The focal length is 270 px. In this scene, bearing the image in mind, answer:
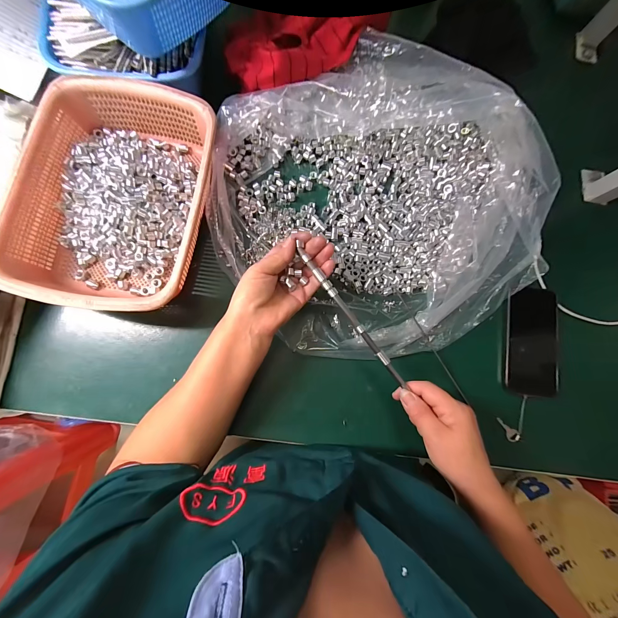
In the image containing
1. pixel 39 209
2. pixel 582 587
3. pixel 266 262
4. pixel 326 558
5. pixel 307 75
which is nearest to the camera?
pixel 326 558

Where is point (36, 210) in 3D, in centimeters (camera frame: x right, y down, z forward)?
(-34.1, -12.3, 34.3)

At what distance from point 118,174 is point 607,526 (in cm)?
140.9

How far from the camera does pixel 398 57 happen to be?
37.3cm

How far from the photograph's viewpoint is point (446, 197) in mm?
413

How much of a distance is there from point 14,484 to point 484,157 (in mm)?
1191

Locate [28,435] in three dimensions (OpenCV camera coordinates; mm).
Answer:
(-793, 358, 773)

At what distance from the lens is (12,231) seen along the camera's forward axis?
32.1cm

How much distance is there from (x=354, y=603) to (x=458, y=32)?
2.469 ft

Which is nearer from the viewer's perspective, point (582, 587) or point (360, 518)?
point (360, 518)

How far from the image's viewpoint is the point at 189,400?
0.966ft

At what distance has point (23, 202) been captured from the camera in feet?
1.076

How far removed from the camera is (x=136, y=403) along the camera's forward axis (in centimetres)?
36.0

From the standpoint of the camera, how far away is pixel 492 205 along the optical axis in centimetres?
39.9

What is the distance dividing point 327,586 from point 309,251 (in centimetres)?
28.7

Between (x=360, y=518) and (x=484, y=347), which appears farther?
(x=484, y=347)

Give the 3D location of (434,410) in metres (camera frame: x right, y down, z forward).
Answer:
(0.143, 0.116, 0.312)

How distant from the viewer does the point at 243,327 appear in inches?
12.05

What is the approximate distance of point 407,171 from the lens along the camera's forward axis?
43.2 cm

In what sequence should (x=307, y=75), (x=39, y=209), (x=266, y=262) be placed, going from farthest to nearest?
(x=307, y=75) → (x=39, y=209) → (x=266, y=262)

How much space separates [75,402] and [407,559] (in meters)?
0.402

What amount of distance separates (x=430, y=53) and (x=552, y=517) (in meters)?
1.217

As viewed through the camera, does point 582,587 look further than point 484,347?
Yes
